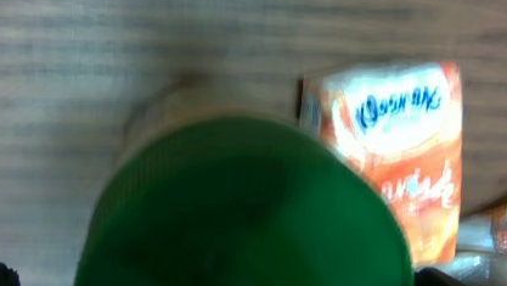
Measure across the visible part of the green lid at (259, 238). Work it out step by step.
Actual span ≈ 5.9 cm
Edges: (87, 239), (402, 238)
Apparent span = √((402 - 87)² + (239 - 238)²) = 315 px
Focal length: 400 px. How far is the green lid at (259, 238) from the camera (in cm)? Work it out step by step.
Distance = focal length · actual span / apparent span = 400 · 5.9 / 315 = 7.5 cm
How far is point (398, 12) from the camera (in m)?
0.148
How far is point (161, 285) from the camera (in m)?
0.071
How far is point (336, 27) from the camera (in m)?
0.146
